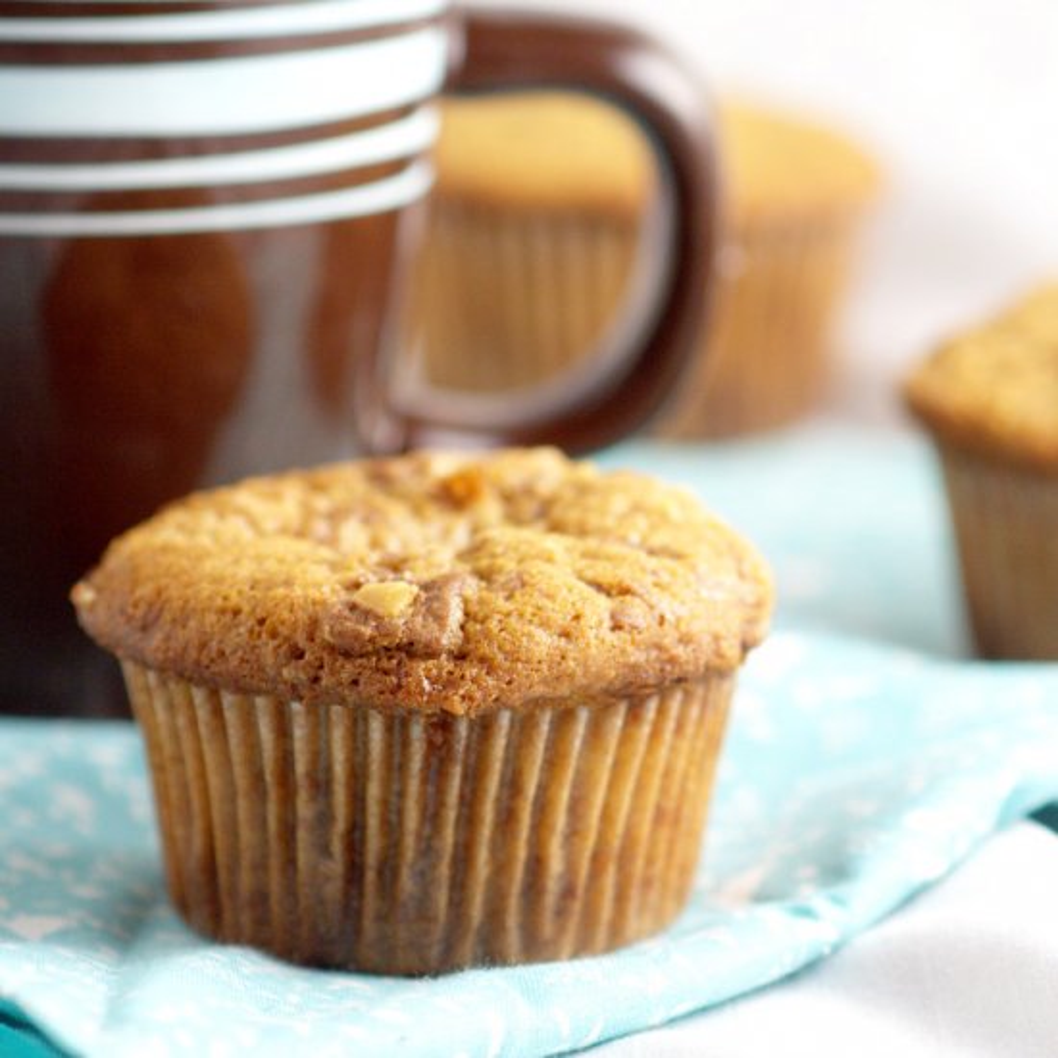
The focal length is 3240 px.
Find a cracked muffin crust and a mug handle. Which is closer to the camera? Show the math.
Cracked muffin crust: pixel (431, 587), depth ≈ 35.0 cm
Mug handle: pixel (685, 226), depth ≈ 45.7 cm
Depths: 35.0 < 45.7
Answer: cracked muffin crust
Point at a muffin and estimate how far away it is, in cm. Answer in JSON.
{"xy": [431, 703], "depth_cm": 34.3}
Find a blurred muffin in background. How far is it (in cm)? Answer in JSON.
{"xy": [587, 241], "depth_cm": 55.5}
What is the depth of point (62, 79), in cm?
39.2
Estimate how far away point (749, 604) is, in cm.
36.3
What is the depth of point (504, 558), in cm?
36.0
